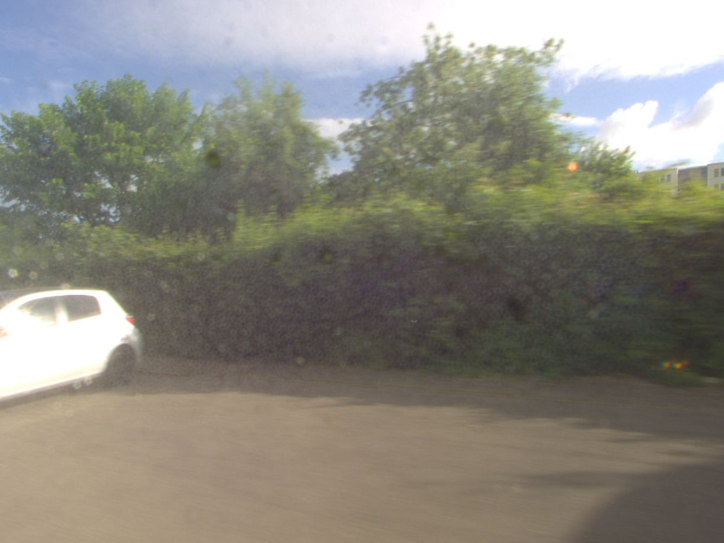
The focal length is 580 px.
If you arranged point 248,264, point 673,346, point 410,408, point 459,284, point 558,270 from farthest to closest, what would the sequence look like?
1. point 248,264
2. point 459,284
3. point 558,270
4. point 673,346
5. point 410,408

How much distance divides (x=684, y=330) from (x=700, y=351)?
0.95 feet

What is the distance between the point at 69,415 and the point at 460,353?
17.4 feet

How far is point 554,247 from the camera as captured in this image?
8.26 meters

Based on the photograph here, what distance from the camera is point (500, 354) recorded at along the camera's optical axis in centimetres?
823

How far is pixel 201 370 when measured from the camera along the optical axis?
913 centimetres

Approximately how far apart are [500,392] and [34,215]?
19998 millimetres

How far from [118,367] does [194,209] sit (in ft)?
28.9

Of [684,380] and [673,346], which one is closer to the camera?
[684,380]

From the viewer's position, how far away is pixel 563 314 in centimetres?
833

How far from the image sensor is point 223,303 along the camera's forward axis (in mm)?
9974

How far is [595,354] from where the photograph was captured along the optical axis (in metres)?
7.97

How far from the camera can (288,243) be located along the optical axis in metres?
9.70

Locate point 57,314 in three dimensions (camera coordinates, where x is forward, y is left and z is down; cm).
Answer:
(736, 408, 55)

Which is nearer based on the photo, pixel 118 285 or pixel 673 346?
pixel 673 346

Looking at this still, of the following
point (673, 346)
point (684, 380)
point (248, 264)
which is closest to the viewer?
point (684, 380)

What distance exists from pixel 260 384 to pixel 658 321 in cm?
507

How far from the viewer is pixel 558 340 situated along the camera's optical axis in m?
8.12

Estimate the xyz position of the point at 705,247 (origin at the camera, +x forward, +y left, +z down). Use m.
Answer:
(7.77, -4.11, -0.26)

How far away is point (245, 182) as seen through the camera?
533 inches

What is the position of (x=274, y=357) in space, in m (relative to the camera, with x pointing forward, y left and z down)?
(9.42, 1.44, 1.34)

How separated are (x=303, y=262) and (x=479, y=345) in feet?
10.5

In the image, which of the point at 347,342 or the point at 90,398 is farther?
the point at 347,342
